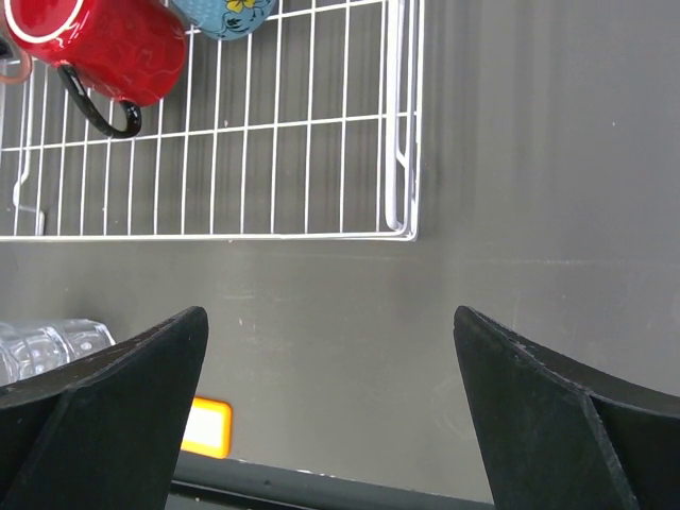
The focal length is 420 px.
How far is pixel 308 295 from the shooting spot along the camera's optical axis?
0.35 m

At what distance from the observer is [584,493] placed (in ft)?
0.24

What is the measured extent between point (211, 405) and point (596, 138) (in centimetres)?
37.5

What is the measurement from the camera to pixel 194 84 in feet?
1.26

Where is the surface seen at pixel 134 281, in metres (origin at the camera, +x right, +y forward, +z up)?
(-0.199, 0.402, -0.022)

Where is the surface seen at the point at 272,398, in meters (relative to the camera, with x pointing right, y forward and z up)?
(-0.058, 0.358, -0.121)

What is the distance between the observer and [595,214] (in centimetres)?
29.1

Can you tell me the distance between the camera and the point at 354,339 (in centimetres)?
33.9

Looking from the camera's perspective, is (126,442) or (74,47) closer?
(126,442)

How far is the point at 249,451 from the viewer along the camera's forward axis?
1.191 feet

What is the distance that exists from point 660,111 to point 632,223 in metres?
0.08

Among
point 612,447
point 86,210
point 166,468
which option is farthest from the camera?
point 86,210

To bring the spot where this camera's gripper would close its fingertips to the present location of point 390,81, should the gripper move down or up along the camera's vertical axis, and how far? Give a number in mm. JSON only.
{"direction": "up", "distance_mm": 149}

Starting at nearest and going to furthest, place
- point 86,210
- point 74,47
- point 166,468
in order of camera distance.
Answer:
point 166,468 < point 74,47 < point 86,210

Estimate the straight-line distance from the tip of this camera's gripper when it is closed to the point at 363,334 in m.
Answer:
0.19

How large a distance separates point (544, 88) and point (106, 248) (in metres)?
0.41

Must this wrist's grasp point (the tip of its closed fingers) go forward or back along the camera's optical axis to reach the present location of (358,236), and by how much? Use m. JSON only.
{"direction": "forward", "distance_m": 0.176}

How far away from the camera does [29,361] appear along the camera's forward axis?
0.33 m

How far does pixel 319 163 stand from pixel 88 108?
0.574 feet

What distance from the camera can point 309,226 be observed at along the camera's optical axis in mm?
350

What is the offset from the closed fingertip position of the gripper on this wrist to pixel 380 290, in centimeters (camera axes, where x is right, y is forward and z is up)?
(3.6, 18.4, -0.6)

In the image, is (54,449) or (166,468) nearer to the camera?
(54,449)

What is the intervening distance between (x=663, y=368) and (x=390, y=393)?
0.619 feet

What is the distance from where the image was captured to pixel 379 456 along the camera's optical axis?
0.33 metres

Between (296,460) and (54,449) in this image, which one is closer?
(54,449)

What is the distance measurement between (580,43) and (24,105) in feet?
1.75

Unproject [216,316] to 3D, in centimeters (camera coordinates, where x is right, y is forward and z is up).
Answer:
(-11.1, 37.5, -5.2)
